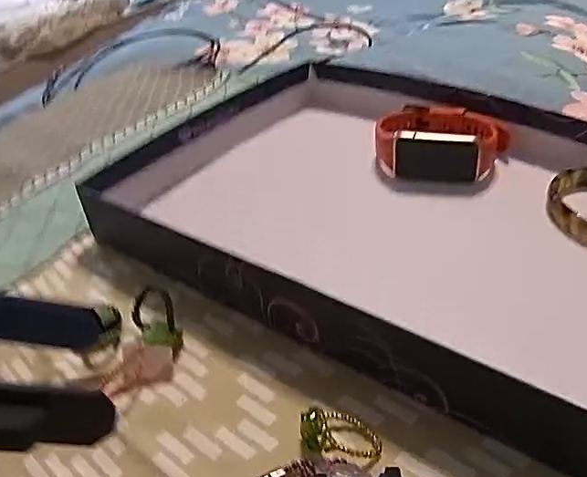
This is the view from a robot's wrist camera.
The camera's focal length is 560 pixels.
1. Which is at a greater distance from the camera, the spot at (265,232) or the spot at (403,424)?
the spot at (265,232)
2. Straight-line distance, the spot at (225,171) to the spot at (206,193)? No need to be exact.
2 cm
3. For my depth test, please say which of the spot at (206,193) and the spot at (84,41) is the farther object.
the spot at (84,41)
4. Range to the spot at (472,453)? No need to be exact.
15 cm
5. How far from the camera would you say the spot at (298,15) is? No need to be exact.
103 cm
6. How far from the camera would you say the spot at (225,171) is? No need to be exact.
31 cm
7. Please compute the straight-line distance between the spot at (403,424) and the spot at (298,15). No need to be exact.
100 cm
